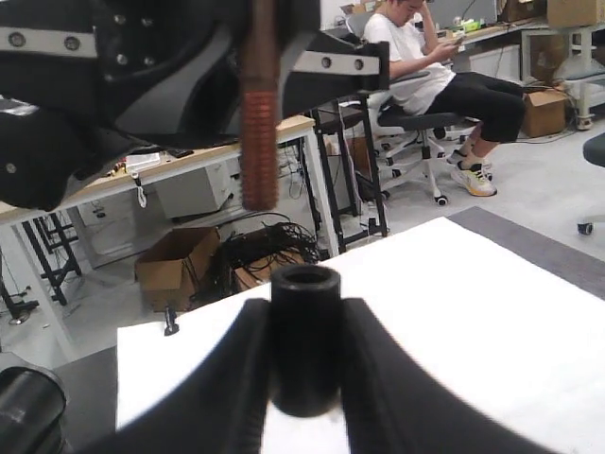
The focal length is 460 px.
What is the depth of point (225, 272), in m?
2.197
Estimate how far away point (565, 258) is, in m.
0.682
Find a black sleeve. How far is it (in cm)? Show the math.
Position in the image: (304, 370)
Opposite edges: (305, 264), (305, 417)
Apparent size = 417 - 264 = 153 px
True size ≈ 3.5 cm
Distance from the camera = focal length × true size / apparent size = 460 × 3.5 / 153 = 10.5 cm
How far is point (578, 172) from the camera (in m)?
2.691
